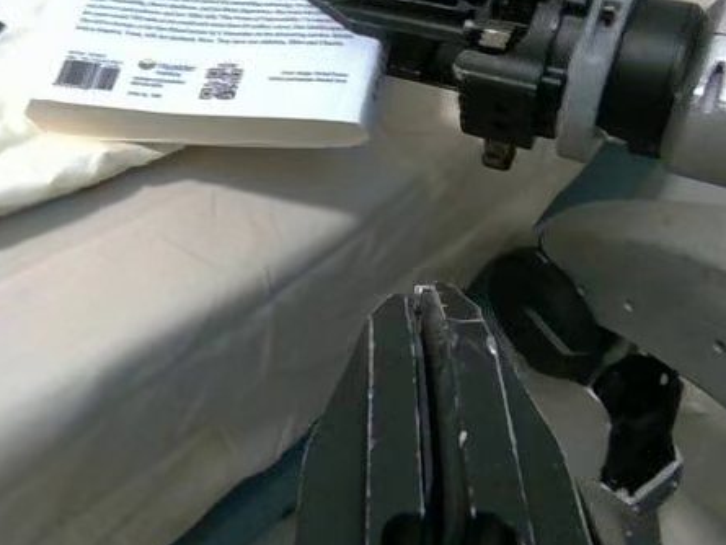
d_depth(point (77, 69), point (478, 420)) (m) = 0.181
camera range to point (514, 491) (m) = 0.069
point (620, 394) distance from lens (m) = 0.425
point (426, 322) vs point (491, 154) nearer = point (426, 322)
point (62, 449) range from camera (m) = 0.240
Euclidean point (77, 69)–point (491, 154) (m) = 0.162
